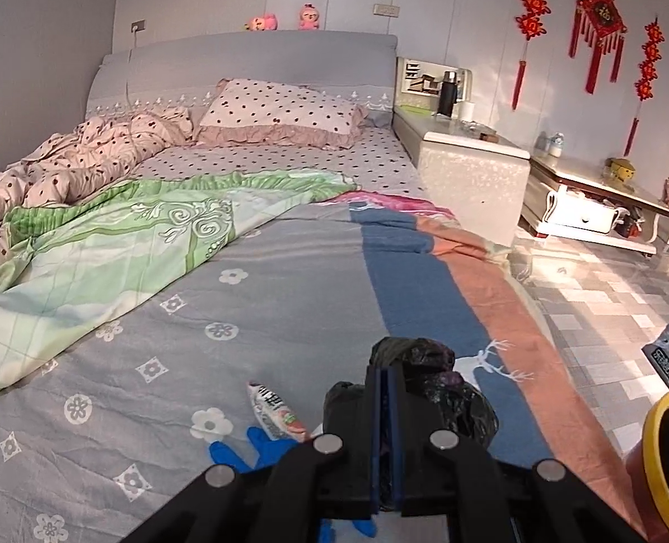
Operator: Point column 450, row 235 is less than 0.3 metres from camera, true?
Robot: no
Operator: If I'm looking through this camera, how far away is point column 564, row 36, in m?
Robot: 1.6 metres
Operator: How far off is point column 561, row 258 from whoever took this picture, in m?
Robot: 1.7 metres
Operator: How far is point column 616, row 357 from point column 316, row 95, in m?
Robot: 1.8 metres
Operator: Estimate the camera's range to point column 508, row 130. (Unit: m)
Robot: 2.1 metres
Operator: Is point column 616, row 357 out past 2 metres from the camera?
Robot: no
